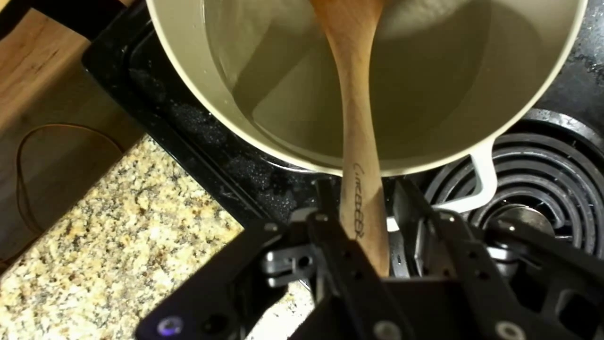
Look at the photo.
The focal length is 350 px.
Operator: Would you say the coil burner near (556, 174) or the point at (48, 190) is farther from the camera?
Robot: point at (48, 190)
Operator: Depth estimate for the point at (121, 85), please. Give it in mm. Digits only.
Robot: 295
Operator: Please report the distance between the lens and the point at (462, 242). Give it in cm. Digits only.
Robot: 11.1
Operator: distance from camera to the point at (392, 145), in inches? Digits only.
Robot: 10.0
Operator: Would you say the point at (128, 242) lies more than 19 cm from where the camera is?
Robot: Yep.
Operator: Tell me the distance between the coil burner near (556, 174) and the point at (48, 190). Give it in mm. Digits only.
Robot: 1364
